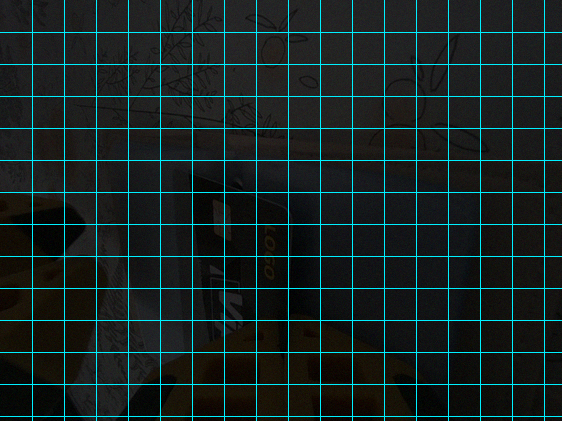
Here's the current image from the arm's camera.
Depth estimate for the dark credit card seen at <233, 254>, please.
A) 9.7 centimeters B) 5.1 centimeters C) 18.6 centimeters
A
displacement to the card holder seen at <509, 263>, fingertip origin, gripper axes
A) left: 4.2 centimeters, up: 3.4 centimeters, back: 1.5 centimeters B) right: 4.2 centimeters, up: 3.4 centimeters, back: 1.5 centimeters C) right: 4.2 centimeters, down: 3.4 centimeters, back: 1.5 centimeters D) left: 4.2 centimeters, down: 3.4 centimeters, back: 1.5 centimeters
B
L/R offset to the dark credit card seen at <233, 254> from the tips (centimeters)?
Left: 1.4 centimeters.
